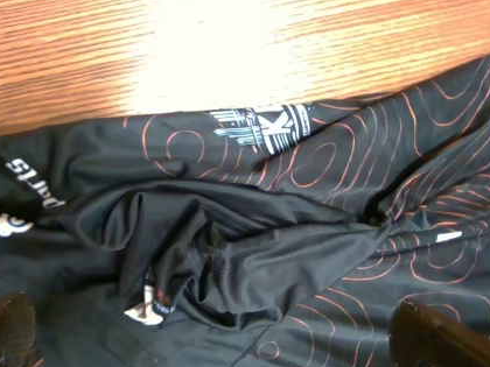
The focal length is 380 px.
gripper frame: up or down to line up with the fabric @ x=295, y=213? Down
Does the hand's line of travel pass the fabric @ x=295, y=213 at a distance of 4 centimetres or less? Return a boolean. False
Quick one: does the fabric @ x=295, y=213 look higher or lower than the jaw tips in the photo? Higher
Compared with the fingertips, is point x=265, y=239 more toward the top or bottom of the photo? Top
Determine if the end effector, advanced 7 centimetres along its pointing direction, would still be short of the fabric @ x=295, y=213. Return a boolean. True
